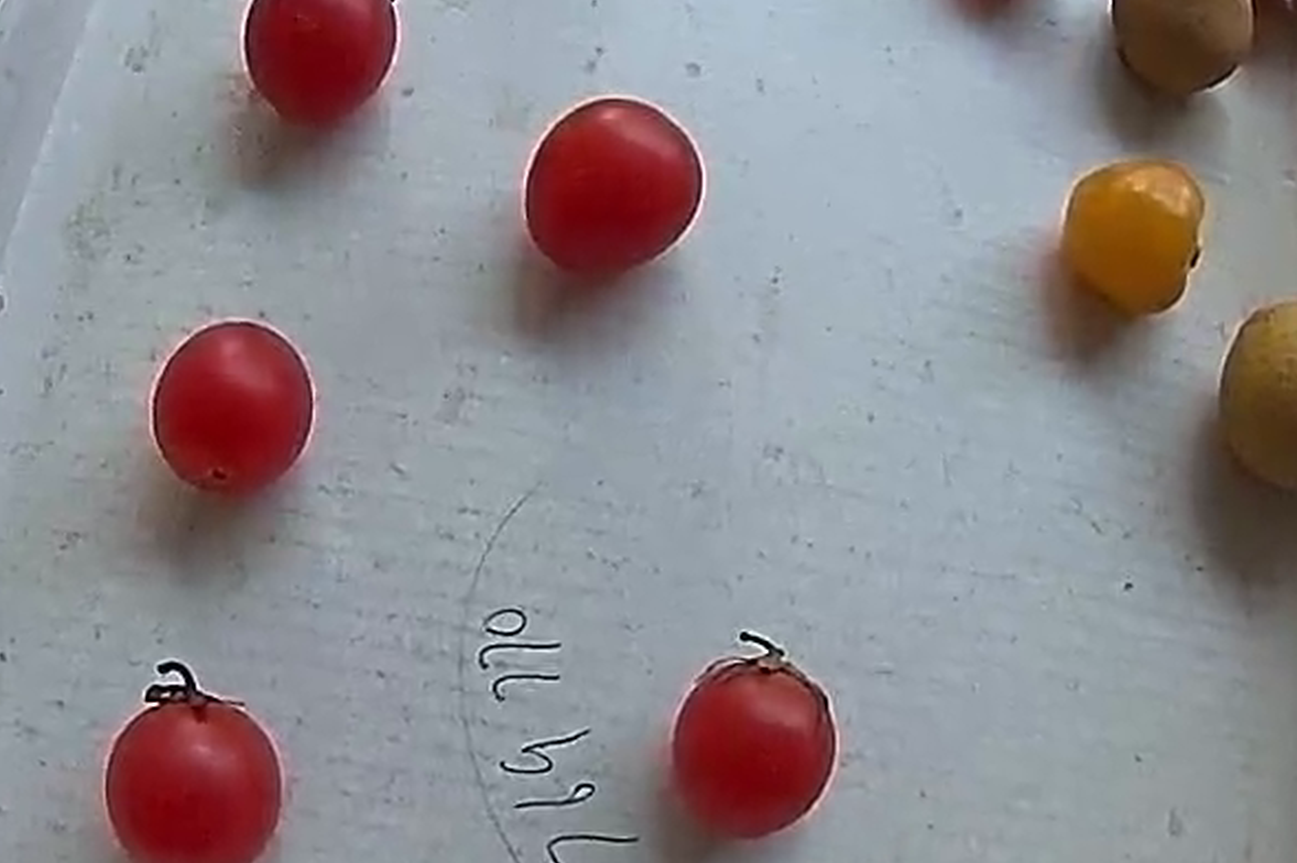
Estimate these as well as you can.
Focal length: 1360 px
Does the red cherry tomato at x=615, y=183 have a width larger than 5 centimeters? no
